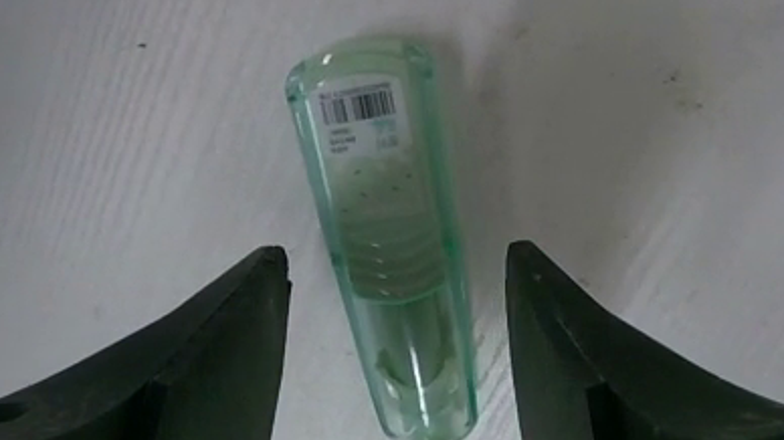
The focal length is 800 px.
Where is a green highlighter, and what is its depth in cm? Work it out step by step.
Pixel: (364, 97)
Edges: (331, 255), (457, 235)
Apparent size = √((457 - 331)² + (255 - 235)²) = 128 px
Physical size ≈ 2.4 cm
Distance = focal length · physical size / apparent size = 800 · 2.4 / 128 = 15.0 cm
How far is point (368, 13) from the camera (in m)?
0.152
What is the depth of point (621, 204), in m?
0.158
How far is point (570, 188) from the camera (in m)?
0.157
